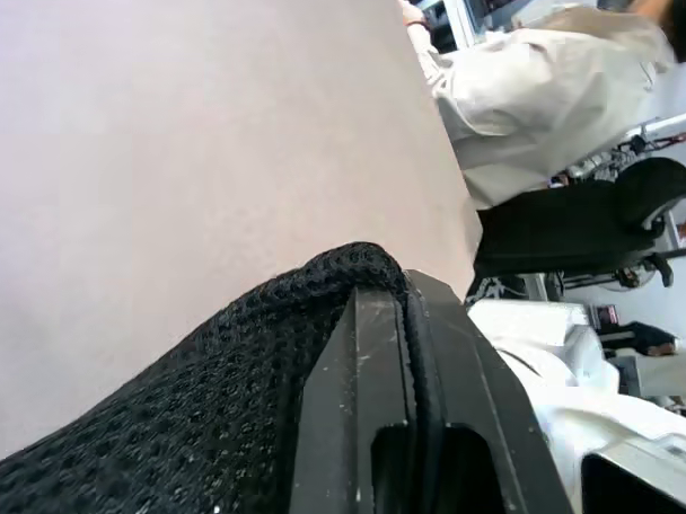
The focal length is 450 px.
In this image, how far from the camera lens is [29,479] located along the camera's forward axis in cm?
8.3

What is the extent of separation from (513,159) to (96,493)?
793 millimetres

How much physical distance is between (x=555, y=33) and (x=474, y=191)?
276 mm

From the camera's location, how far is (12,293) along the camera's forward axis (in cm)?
14.8

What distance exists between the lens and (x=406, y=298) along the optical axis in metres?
0.084

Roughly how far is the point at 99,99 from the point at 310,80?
0.586 ft

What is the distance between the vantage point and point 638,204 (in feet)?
2.670

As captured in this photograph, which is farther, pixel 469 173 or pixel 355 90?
pixel 469 173

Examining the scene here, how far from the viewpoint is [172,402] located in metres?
0.090

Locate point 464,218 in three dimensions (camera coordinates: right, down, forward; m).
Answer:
(0.167, -0.054, 0.613)

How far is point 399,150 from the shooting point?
0.451 meters

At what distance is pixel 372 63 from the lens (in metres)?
0.444

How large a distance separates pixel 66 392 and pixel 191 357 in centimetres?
8.4

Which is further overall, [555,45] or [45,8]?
[555,45]

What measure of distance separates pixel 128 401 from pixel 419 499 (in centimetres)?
6.4

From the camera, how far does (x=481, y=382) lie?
6.4 cm

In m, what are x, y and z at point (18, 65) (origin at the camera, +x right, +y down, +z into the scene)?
(-0.121, -0.072, 0.167)

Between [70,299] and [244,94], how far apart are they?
16.2 cm

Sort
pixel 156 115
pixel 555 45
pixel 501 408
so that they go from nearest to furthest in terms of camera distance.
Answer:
pixel 501 408, pixel 156 115, pixel 555 45

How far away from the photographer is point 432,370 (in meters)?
0.065

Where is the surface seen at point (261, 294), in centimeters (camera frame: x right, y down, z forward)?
(-1.9, 0.9, 10.7)

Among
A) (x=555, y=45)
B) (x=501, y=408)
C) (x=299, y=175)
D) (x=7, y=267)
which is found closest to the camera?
(x=501, y=408)

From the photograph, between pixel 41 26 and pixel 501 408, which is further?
pixel 41 26
